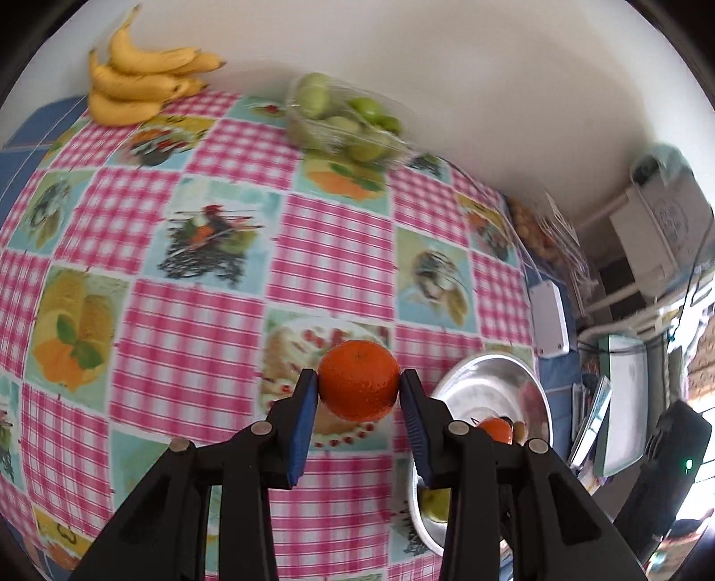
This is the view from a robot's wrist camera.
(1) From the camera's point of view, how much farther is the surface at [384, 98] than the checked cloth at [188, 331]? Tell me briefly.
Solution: Around 0.139 meters deeper.
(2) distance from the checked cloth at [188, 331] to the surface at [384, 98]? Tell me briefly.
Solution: 0.405 meters
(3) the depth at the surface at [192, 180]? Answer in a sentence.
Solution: It's 0.228 meters away.
